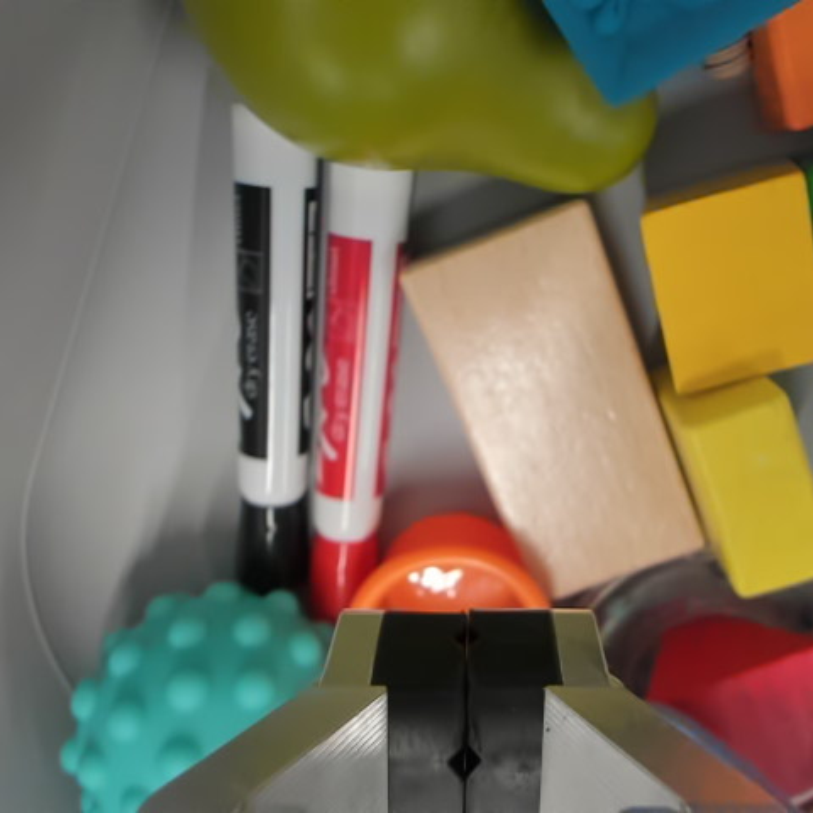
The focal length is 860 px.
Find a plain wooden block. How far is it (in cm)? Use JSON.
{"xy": [519, 312], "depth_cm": 19.2}
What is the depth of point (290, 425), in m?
0.21
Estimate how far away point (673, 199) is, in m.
0.19
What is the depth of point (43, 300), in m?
0.18
